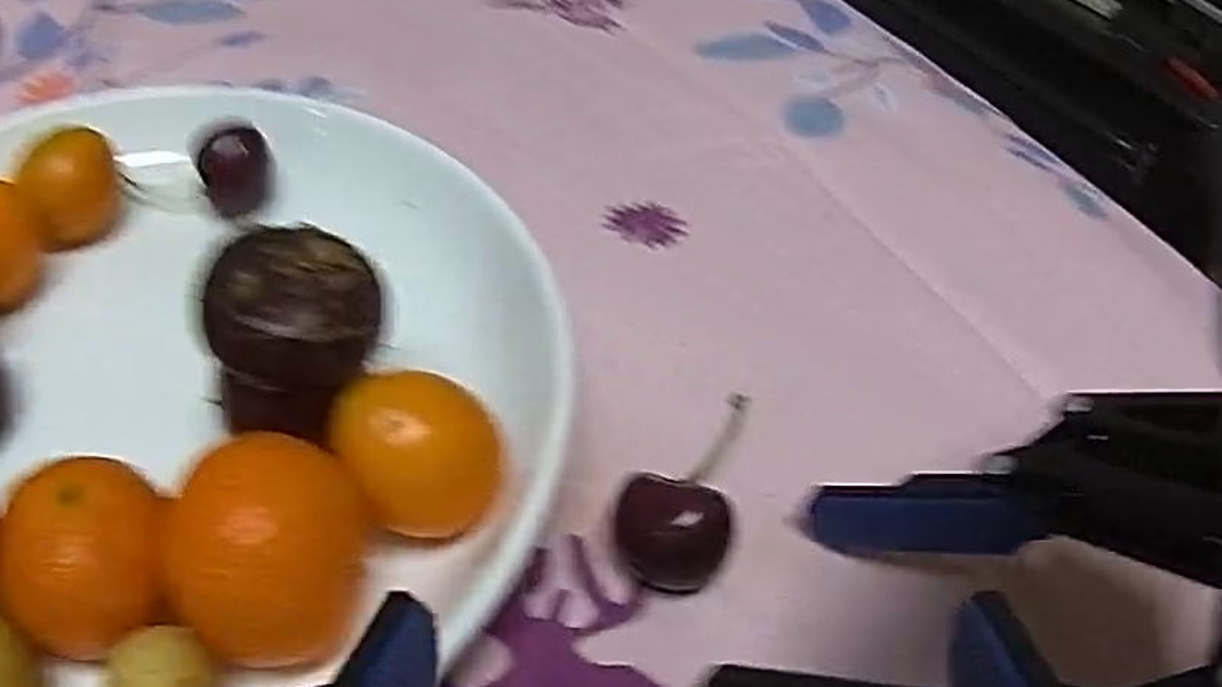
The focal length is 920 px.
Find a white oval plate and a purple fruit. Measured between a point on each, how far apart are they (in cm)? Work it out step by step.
White oval plate: at (108, 370), depth ~ 21.3 cm
Purple fruit: at (676, 530), depth ~ 20.2 cm
Offset across the image ~ 16.0 cm
Depth offset = 21.3 - 20.2 = 1.1 cm
Total distance = sqrt(offset across the image**2 + depth offset**2) = sqrt(16.0**2 + 1.1**2) = 16.0 cm
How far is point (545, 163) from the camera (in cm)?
32.9
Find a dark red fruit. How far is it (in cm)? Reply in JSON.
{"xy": [231, 156], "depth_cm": 24.8}
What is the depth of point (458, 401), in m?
0.185
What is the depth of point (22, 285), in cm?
20.6
